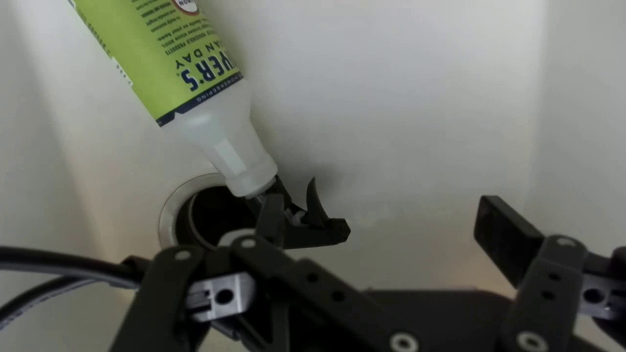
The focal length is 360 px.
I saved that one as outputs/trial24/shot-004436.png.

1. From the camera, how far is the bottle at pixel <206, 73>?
The range from the camera to the bottle at pixel <206, 73> is 0.221 meters.
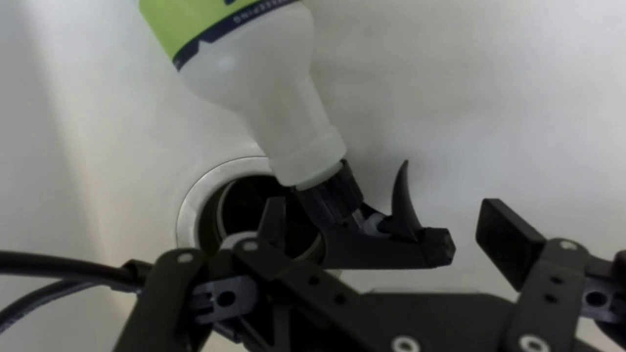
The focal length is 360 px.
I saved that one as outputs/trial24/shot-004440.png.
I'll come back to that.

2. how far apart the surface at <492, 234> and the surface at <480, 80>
Straight-line distance, the surface at <492, 234> to the surface at <480, 80>: 0.100 meters.
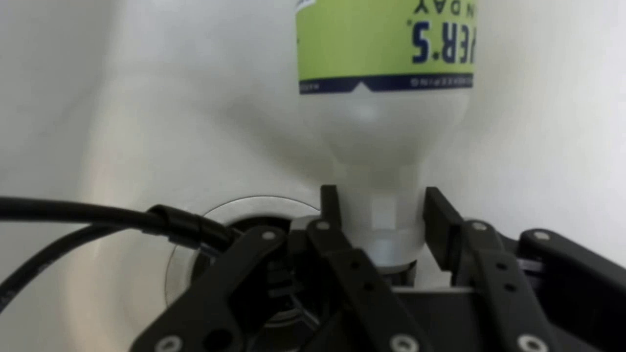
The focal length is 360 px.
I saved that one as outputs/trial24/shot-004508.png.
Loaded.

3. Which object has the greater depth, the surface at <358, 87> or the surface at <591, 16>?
Checking the surface at <358, 87> against the surface at <591, 16>, the farther from the camera turns out to be the surface at <591, 16>.
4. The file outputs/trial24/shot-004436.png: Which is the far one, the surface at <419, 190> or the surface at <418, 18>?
As for the surface at <419, 190> and the surface at <418, 18>, the farther away is the surface at <419, 190>.
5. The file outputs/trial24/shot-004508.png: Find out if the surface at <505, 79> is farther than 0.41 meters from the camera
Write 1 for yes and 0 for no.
0
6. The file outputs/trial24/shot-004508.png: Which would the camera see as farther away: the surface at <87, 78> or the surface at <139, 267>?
Comparing how far the surface at <87, 78> and the surface at <139, 267> are from the camera, the farther is the surface at <139, 267>.
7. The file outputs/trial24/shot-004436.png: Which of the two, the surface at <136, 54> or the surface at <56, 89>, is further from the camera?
Measured from the camera, the farther of the surface at <136, 54> and the surface at <56, 89> is the surface at <56, 89>.
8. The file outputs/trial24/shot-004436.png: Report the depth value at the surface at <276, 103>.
As far as I can tell, the surface at <276, 103> is 0.292 meters from the camera.
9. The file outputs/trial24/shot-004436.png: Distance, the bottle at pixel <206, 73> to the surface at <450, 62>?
Measured point to point, the bottle at pixel <206, 73> and the surface at <450, 62> are 0.192 meters apart.
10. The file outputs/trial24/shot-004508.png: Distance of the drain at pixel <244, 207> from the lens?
The estimated depth of the drain at pixel <244, 207> from the camera is 0.197 meters.
